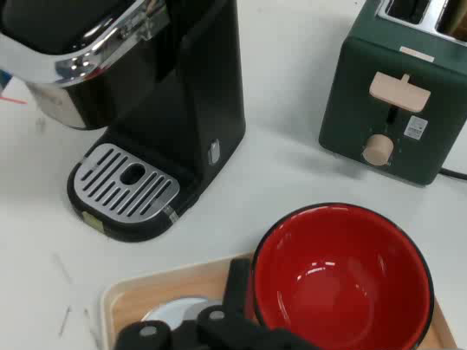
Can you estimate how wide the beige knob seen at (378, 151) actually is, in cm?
2.5cm
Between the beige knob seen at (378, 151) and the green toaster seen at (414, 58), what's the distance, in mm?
104mm
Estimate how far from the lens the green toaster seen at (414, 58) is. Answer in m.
0.449m
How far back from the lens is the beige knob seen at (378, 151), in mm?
523mm
